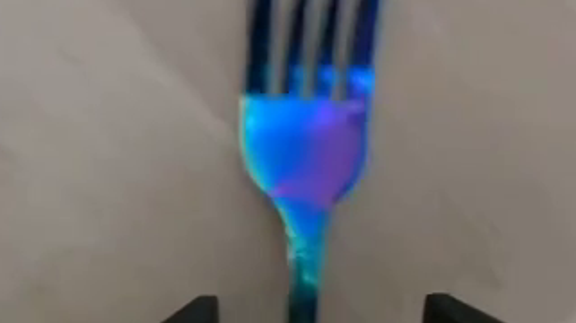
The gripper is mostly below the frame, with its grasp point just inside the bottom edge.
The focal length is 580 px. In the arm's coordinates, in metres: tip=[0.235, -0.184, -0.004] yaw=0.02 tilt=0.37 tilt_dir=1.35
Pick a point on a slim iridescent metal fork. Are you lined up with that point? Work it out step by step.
Slim iridescent metal fork: pixel (307, 162)
Going straight down, the gripper lands at: (318, 316)
Error right in the picture ≈ -0.003 m
Error up in the picture ≈ 0.029 m
Picture right, in the arm's axes = (cos(yaw), sin(yaw)) = (cos(0.02), sin(0.02)) = (1.000, 0.020)
Picture up, in the arm's axes = (-sin(yaw), cos(yaw)) = (-0.020, 1.000)
Move = error right × picture right + error up × picture up = -0.003 × (1.000, 0.020) + 0.029 × (-0.020, 1.000) = (-0.004, 0.029) m
New position = tip + move = (0.235, -0.184) + (-0.004, 0.029) = (0.231, -0.155) m
Length of the move = √((-0.004)² + 0.029²) = 0.029 m
Lined up (within 0.02 m)? 0.029 ≥ 0.02, so no
